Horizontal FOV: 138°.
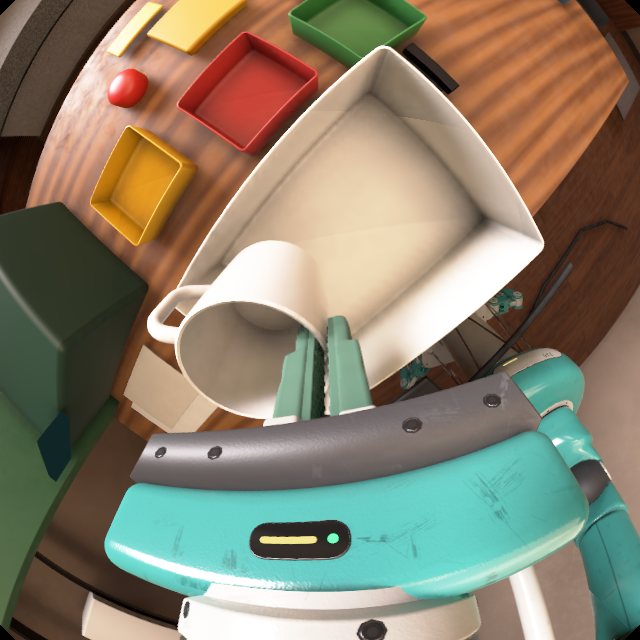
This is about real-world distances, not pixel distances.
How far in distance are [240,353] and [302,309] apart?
0.097 m

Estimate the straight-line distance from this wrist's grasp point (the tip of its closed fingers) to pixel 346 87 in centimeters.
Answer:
19.4

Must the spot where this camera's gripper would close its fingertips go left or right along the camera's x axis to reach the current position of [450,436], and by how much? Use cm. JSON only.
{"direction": "right", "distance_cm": 2.5}

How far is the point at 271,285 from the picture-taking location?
130 mm

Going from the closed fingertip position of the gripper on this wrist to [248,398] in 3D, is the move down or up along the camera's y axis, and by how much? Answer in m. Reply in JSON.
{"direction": "down", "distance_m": 0.046}

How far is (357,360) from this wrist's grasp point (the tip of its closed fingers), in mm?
50

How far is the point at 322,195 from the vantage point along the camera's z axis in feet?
0.966

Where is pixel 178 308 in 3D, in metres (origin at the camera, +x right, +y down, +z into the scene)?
(-0.143, -0.012, 0.243)

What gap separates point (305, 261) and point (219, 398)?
11.0 centimetres

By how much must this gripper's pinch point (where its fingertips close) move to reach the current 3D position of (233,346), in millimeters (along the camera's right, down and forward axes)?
(-71, 13, 48)

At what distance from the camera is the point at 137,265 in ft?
1.248

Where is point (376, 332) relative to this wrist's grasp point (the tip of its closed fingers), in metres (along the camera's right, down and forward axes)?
(0.070, 0.008, 0.187)

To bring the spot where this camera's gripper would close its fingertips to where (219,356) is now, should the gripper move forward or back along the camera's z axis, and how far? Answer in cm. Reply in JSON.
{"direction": "forward", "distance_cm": 2.9}

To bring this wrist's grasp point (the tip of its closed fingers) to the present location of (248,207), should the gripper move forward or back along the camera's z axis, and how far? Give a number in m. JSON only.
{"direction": "forward", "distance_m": 0.097}

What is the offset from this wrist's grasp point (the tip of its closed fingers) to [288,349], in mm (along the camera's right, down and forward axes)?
(-29, 16, 63)

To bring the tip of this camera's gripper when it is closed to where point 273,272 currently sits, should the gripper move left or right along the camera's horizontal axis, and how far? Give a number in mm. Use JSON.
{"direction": "left", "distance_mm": 29}

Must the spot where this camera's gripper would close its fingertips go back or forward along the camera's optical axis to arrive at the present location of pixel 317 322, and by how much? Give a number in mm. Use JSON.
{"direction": "back", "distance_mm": 21}

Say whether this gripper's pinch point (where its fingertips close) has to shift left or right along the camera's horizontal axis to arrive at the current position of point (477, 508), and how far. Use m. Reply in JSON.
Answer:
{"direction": "right", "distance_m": 0.024}

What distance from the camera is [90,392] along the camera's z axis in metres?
0.356

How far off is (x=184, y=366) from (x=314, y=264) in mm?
115
